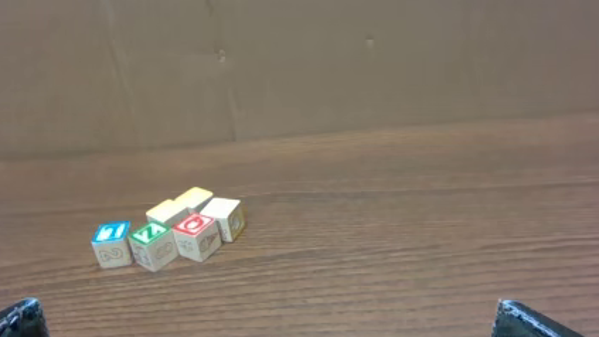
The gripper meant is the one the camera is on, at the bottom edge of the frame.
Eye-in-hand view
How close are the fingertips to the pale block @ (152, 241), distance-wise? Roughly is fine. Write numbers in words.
Thirty-three centimetres
